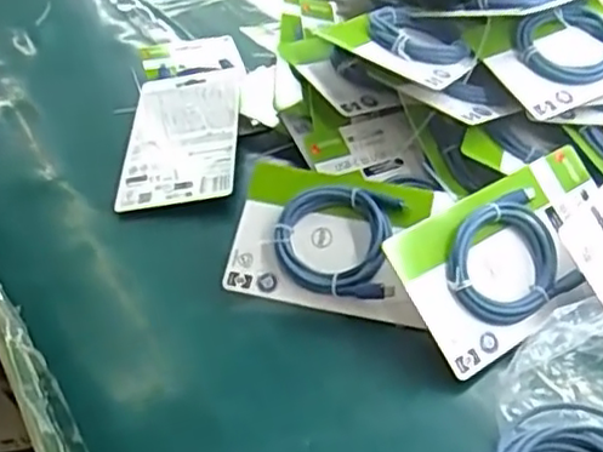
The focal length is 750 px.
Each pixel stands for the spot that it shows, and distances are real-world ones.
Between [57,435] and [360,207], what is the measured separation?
24.5cm

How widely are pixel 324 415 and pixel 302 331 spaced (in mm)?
72

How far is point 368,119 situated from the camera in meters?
0.607

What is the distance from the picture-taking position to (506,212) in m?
0.501

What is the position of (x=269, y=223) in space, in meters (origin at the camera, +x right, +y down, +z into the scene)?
(-0.023, -0.002, 0.553)

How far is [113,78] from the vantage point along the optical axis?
0.823m

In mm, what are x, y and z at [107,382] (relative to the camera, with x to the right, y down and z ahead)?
(-132, 107, 532)

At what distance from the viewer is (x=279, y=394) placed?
0.492 m

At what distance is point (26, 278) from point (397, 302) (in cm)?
28.5

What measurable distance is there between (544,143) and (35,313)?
0.400 metres

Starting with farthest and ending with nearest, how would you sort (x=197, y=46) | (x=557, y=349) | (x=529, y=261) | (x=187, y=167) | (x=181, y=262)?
1. (x=197, y=46)
2. (x=187, y=167)
3. (x=181, y=262)
4. (x=529, y=261)
5. (x=557, y=349)

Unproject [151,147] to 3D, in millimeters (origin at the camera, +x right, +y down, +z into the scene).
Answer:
(-134, -71, 685)

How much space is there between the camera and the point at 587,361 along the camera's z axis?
17.84 inches

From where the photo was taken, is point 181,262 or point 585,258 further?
point 181,262

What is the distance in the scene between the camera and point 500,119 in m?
0.555

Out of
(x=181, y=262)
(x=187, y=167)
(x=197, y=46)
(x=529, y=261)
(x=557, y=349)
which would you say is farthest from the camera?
(x=197, y=46)

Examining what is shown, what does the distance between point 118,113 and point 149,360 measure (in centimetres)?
32.5

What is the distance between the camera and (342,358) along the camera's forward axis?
500mm

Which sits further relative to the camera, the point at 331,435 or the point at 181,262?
the point at 181,262

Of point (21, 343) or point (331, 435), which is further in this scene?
point (21, 343)

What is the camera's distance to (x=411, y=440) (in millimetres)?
441

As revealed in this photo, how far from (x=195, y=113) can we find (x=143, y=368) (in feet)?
0.879

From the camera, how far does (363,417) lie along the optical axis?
46.1 centimetres
